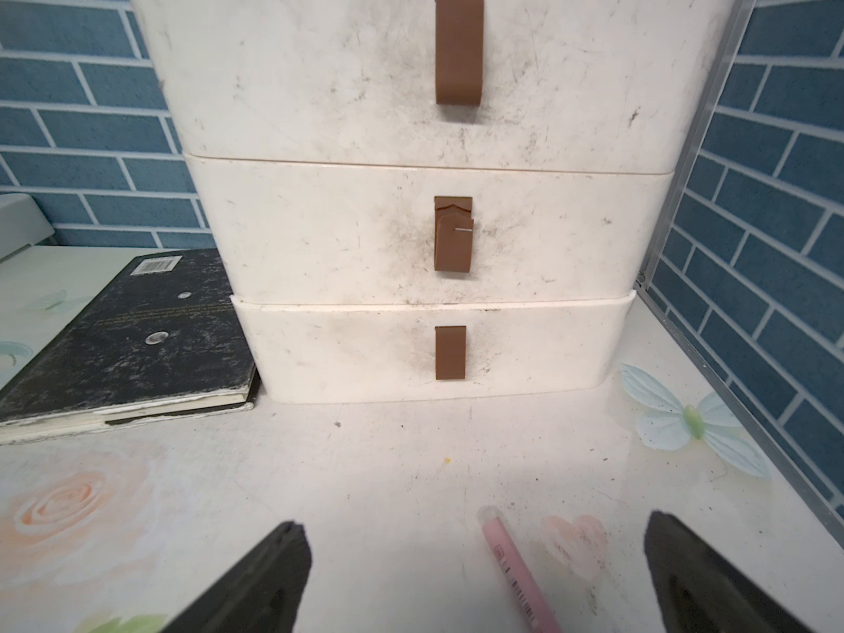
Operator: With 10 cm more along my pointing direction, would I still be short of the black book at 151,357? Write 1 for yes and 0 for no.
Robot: 1
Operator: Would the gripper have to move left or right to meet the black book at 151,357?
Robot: Left
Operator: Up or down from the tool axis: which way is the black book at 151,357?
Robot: Down
